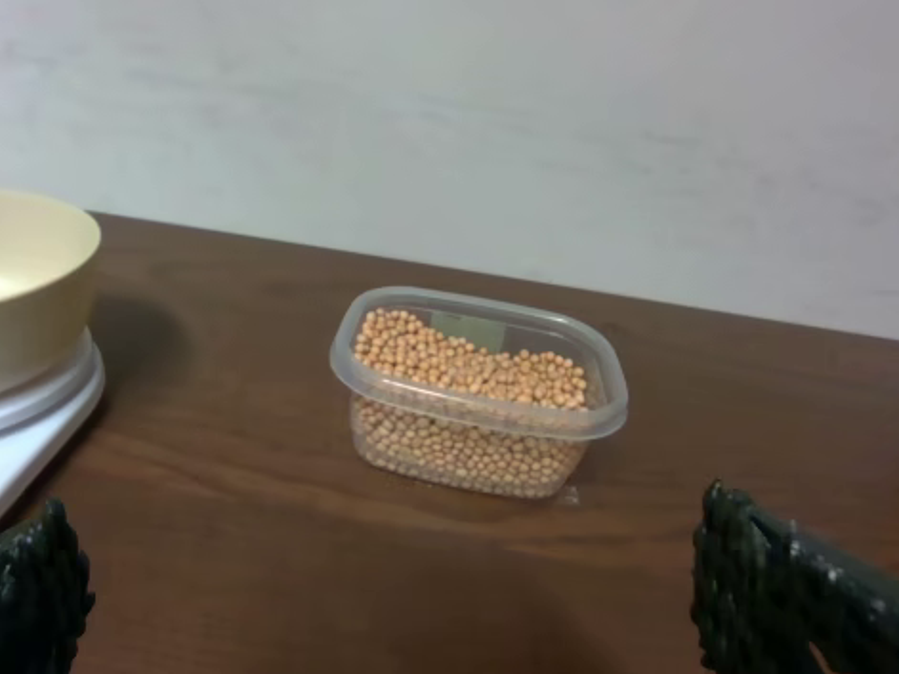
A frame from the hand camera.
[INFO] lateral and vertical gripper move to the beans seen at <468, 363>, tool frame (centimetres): right 5.3; down 9.3
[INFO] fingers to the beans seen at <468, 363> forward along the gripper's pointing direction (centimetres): 25.6
